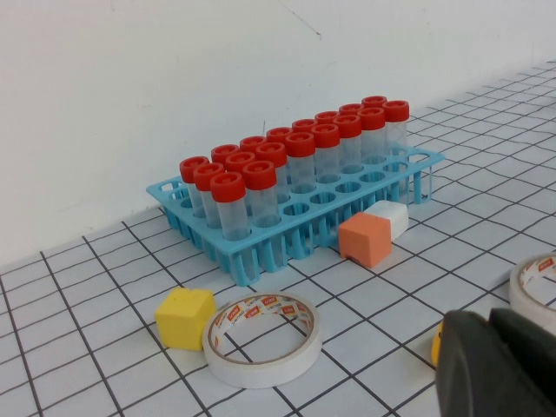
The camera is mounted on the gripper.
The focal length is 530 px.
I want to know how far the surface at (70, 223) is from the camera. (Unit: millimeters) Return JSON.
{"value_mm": 642}
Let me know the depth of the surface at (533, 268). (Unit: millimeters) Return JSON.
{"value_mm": 439}
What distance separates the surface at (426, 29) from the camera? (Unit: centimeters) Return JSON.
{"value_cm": 86.3}
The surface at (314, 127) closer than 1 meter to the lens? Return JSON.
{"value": true}
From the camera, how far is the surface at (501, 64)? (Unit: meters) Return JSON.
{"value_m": 0.999}
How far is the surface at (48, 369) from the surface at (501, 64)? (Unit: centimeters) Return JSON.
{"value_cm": 92.1}
